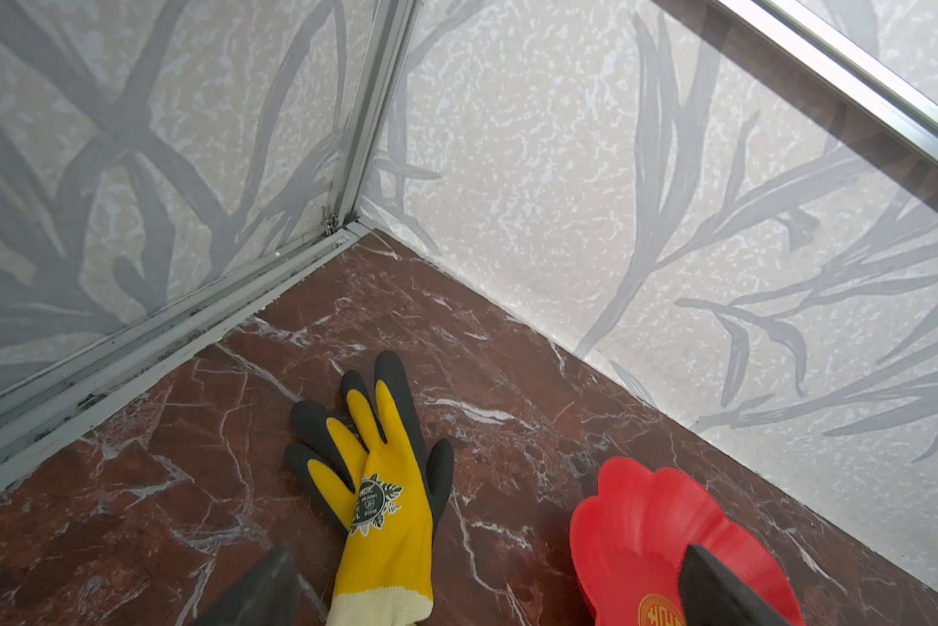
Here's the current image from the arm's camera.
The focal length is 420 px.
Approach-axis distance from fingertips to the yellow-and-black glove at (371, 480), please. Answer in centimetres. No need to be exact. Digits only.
15
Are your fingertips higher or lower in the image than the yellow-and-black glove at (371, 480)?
lower
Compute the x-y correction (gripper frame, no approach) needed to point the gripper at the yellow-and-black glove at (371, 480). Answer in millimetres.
left 74, down 118
